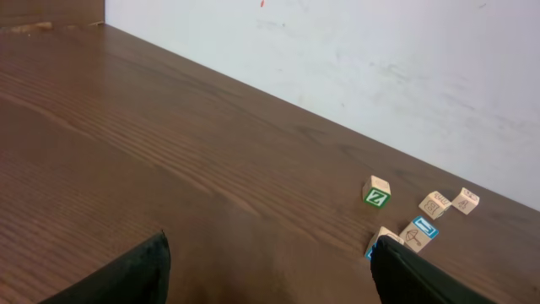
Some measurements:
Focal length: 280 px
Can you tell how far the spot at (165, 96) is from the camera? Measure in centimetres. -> approx. 46.5 centimetres
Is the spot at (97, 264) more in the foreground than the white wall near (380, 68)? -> yes
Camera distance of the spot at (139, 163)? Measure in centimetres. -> approx. 32.3 centimetres
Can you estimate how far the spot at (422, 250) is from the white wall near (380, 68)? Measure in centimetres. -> approx. 33.8 centimetres
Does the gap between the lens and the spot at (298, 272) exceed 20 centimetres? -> yes
